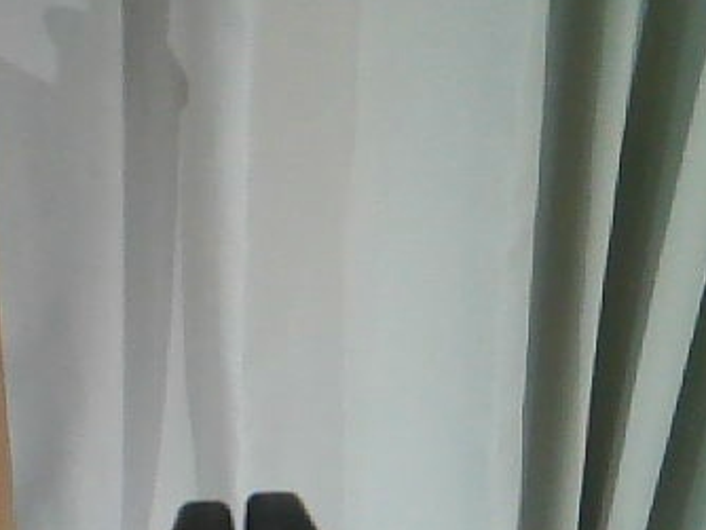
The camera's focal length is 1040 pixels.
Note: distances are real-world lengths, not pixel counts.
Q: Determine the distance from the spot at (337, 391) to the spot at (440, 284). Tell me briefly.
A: Roughly 0.11 m in a straight line.
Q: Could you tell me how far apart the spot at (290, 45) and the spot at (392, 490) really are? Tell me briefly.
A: Close to 0.35 m.
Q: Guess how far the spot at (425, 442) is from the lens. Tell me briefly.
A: 0.82 m, roughly.
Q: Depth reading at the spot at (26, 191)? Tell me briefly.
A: 0.77 m or so.
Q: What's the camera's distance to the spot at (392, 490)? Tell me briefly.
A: Looks like 0.83 m.
